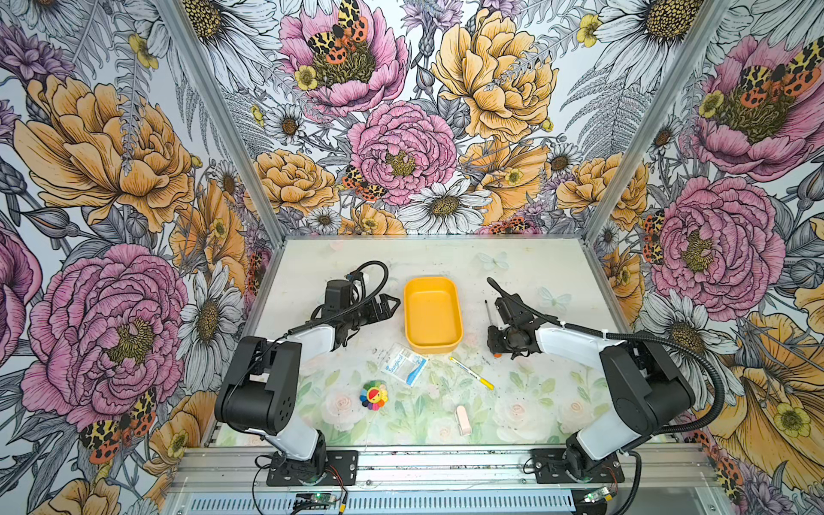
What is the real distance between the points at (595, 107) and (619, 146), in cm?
16.5
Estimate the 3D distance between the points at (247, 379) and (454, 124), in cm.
82.3
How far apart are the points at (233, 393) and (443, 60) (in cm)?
85.4
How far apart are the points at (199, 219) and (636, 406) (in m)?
1.00
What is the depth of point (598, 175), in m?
1.08
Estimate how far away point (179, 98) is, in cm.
76.4
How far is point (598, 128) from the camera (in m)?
0.96
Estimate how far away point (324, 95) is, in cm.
88.7
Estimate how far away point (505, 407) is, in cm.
84.9
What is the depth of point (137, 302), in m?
0.65
